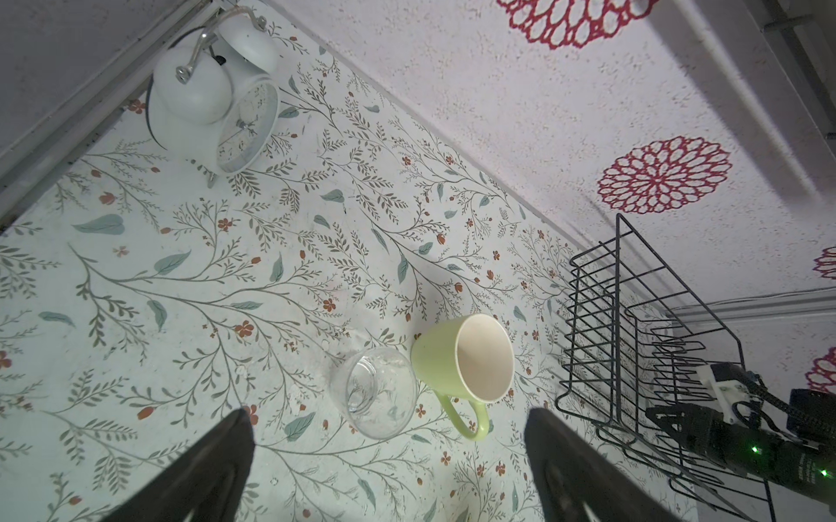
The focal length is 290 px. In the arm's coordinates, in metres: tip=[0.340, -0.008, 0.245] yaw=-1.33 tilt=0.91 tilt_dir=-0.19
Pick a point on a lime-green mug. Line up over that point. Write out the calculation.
Lime-green mug: at (460, 372)
Spot straight below the gripper: (286, 386)
Gap right in the image ≈ 0.137 m
Gap up in the image ≈ 0.011 m
Image right, in the arm's axes = (cos(yaw), sin(yaw)) = (cos(-1.33), sin(-1.33)) = (0.238, -0.971)
Image up, in the arm's axes = (-sin(yaw), cos(yaw)) = (0.971, 0.238)
Move = gap right × image right + gap up × image up = 0.137 × (0.238, -0.971) + 0.011 × (0.971, 0.238) = (0.043, -0.130) m
Target = tip + move = (0.340, -0.008) + (0.043, -0.130) = (0.383, -0.138) m
Length of the move = √(0.043² + (-0.130)²) = 0.137 m
Lined up before the move (within 0.02 m)? 0.137 ≥ 0.02, so no
